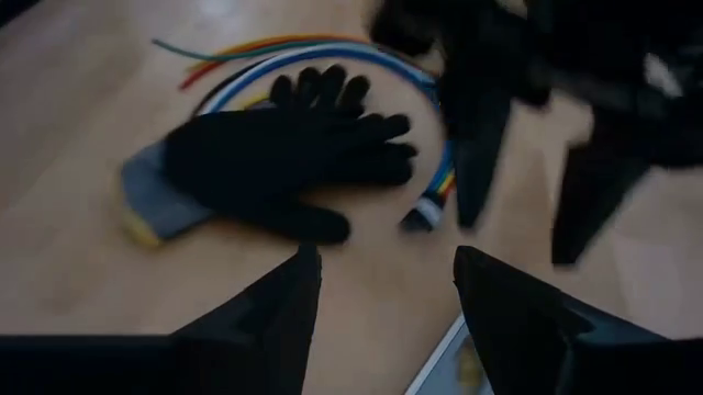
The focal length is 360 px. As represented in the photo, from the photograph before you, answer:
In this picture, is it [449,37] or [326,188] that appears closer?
[449,37]

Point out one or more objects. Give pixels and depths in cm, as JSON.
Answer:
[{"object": "black glove", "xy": [287, 165], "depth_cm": 24.8}]

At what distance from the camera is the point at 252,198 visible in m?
0.242

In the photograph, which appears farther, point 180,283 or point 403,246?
point 403,246

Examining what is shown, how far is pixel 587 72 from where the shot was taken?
0.154 m

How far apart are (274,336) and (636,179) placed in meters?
0.168

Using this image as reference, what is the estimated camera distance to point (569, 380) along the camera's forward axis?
2.26 inches

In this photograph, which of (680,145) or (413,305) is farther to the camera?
(413,305)

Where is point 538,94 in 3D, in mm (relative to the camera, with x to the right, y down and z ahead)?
(86, -49, 164)

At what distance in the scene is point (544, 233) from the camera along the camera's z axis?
0.268 metres

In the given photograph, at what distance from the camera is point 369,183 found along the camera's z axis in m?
0.276

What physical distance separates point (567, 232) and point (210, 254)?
0.212 meters

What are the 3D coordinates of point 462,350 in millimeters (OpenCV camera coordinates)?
(66, 91, 214)

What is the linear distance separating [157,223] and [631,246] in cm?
34.1

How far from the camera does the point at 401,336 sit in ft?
0.714

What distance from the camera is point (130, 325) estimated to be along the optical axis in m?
0.210

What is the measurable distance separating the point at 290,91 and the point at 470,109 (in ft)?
0.693

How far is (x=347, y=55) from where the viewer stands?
0.378 m
